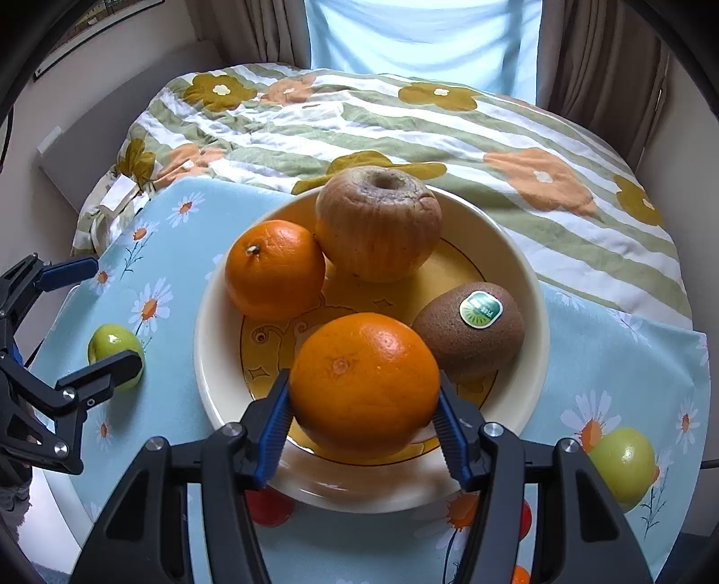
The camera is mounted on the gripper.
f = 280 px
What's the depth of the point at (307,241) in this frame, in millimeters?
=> The camera is 146mm from the point at (307,241).
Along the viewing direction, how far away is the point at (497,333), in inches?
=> The point at (497,333) sits about 4.6in away.
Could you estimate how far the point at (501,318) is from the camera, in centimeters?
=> Somewhere near 11.9cm.
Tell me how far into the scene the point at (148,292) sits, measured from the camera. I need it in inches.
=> Close to 8.2in.
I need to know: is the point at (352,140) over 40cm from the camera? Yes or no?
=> Yes
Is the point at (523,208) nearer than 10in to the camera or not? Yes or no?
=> No
